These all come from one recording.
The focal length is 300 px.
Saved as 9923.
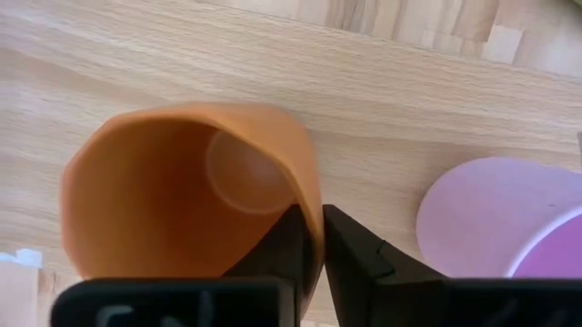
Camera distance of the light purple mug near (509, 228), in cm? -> 11.2 cm
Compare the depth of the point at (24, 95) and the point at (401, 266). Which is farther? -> the point at (24, 95)
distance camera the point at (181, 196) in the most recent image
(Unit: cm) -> 14.6 cm
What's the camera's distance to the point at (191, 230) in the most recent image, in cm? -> 14.1 cm
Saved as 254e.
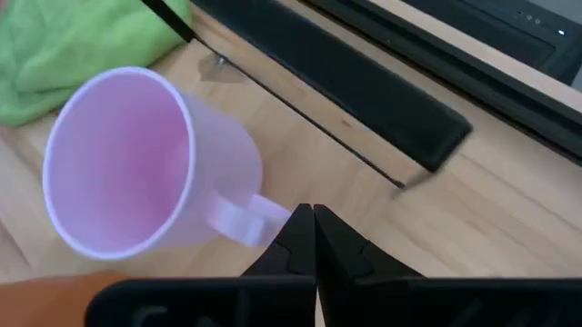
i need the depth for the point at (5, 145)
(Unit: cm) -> 36.0 cm
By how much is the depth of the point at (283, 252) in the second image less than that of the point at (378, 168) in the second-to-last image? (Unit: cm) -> 11.4 cm
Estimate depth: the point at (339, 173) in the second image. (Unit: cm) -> 18.4 cm
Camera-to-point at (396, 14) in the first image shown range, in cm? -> 21.1 cm
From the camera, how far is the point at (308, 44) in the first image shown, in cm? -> 17.2 cm
